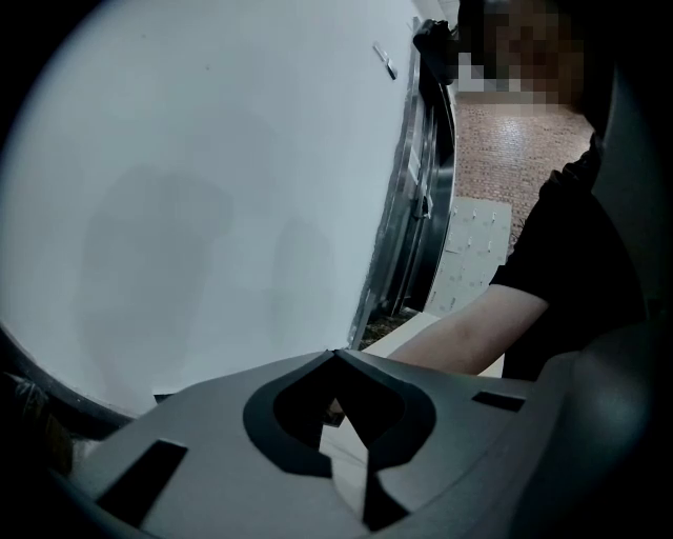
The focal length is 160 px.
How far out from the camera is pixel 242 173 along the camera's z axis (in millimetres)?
219

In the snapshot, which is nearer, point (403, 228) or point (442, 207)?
point (403, 228)

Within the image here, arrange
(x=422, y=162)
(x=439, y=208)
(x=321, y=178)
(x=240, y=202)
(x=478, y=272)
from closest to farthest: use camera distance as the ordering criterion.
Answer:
(x=240, y=202) < (x=321, y=178) < (x=422, y=162) < (x=478, y=272) < (x=439, y=208)

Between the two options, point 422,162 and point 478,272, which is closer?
point 422,162

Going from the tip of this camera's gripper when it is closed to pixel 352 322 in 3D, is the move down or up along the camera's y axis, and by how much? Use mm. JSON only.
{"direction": "down", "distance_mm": 167}

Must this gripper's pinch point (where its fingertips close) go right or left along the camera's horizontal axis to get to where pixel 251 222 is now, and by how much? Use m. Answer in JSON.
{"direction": "left", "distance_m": 0.157}

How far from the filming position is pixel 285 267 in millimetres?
328

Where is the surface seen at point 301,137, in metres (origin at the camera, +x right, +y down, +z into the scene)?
(-0.073, -0.265, 0.271)

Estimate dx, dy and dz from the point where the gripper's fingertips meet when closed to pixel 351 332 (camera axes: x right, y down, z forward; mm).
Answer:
(50, 206, 494)

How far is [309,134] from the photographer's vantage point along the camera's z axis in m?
0.28

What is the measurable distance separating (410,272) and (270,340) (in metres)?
1.54

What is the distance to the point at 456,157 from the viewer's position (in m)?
2.19

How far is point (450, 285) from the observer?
75.27 inches

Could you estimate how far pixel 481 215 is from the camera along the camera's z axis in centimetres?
169.7

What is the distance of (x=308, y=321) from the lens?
1.375 feet

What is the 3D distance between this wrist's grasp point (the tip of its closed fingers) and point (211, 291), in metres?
0.25

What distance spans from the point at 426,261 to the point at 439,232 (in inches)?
17.59

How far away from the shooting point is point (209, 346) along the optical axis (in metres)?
0.23

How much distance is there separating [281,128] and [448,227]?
2.40 m

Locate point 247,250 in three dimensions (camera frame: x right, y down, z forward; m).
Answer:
(-0.159, -0.029, 0.261)

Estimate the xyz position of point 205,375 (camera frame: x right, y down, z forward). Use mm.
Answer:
(-265, 219, 230)

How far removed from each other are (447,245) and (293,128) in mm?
2378

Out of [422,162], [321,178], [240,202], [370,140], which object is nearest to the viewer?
[240,202]

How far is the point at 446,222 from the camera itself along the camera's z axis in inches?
74.99

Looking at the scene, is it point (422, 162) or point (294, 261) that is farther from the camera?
point (422, 162)

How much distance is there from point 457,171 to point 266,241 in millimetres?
3408

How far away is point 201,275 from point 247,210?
132 millimetres
